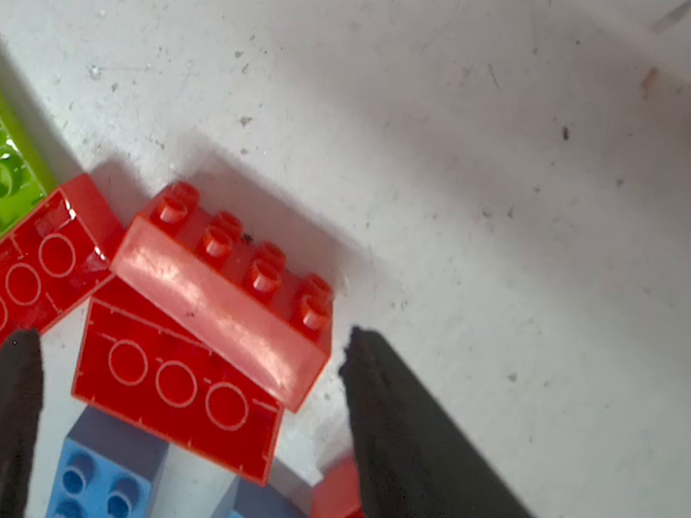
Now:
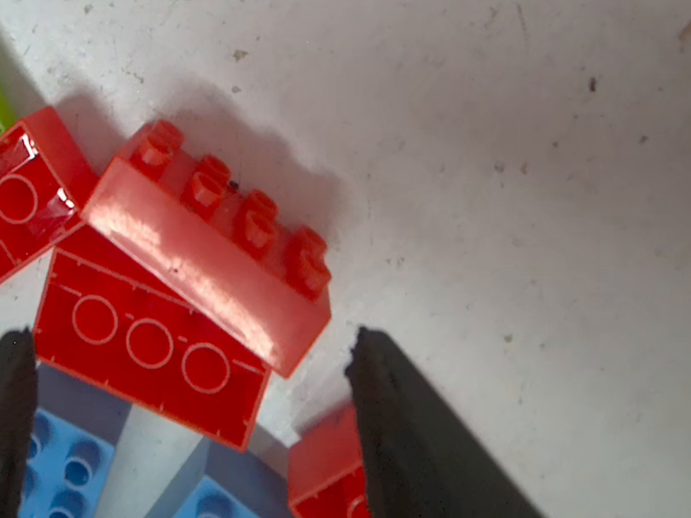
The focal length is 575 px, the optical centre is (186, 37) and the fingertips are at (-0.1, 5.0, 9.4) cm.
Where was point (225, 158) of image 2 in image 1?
[237, 213]
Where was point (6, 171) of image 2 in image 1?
[49, 231]
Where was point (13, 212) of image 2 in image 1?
[55, 267]
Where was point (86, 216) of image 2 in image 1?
[115, 268]
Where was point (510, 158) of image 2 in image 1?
[496, 204]
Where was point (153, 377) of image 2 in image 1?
[181, 415]
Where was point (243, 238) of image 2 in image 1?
[250, 285]
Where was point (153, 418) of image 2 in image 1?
[185, 456]
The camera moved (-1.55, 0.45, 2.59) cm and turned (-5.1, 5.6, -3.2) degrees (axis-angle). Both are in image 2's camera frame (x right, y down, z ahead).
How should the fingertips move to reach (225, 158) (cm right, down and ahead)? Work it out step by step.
In image 1: (237, 213)
Lens distortion: small
With the camera's turn undone = (237, 213) rotated by (5.1, -5.6, 3.2) degrees = (172, 159)
Disparity in x = 172 - 225 = -53 px
Pixels from centre = 172 - 186 = -14 px
Depth = (focal length × move right - pixels from centre × move ahead) / disparity = (575 × (-1.55) - (-14) × 2.59) / (-53) = (-891.25 - (-36.26)) / (-53) = -854.99 / (-53) = 16.1 cm
Right of the camera ≈ 1.1 cm
Down from the camera ≈ 3.2 cm
Offset = (right, down, depth) - fingertips = (1.1, 3.2, 16.1) - (-0.1, 5.0, 9.4) = (1.2, -1.8, 6.7) cm
Would closing now pinch that exact spot? no
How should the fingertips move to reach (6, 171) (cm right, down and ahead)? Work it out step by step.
In image 1: (49, 231)
Lens distortion: small
With the camera's turn undone = (49, 231) rotated by (5.1, -5.6, 3.2) degrees = (-17, 171)
Disparity in x = -17 - 6 = -23 px
Pixels from centre = -17 - 186 = -203 px
Depth = (focal length × move right - pixels from centre × move ahead) / disparity = (575 × (-1.55) - (-203) × 2.59) / (-23) = (-891.25 - (-525.77)) / (-23) = -365.48 / (-23) = 15.9 cm
Right of the camera ≈ -5.0 cm
Down from the camera ≈ 3.5 cm
Offset = (right, down, depth) - fingertips = (-5.0, 3.5, 15.9) - (-0.1, 5.0, 9.4) = (-4.9, -1.5, 6.5) cm
Would closing now pinch that exact spot? no
